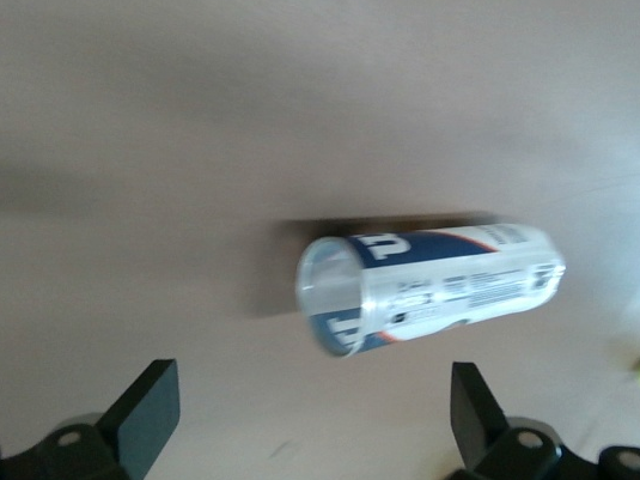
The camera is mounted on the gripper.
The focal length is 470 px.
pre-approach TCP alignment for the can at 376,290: right 2.9 cm; up 0.7 cm
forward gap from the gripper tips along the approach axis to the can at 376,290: 10.9 cm
